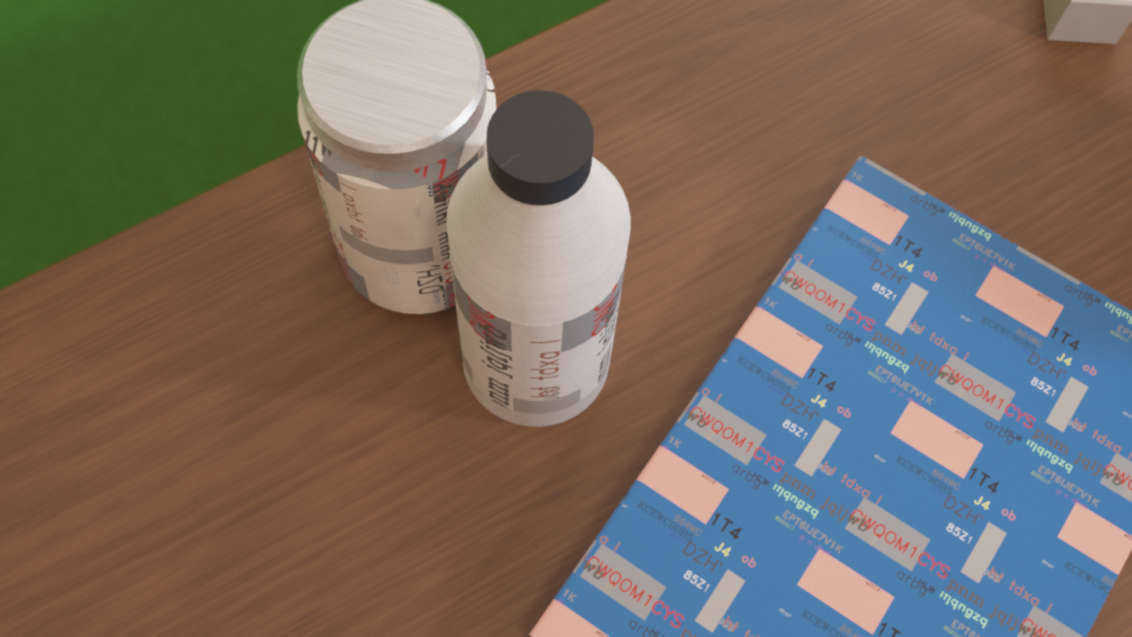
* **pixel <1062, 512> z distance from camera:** 19 in
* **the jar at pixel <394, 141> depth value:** 16 in
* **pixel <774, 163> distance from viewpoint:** 22 in
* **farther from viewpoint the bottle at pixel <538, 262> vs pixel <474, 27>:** pixel <474, 27>
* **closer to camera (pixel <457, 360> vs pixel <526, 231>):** pixel <526, 231>
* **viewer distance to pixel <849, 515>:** 19 in
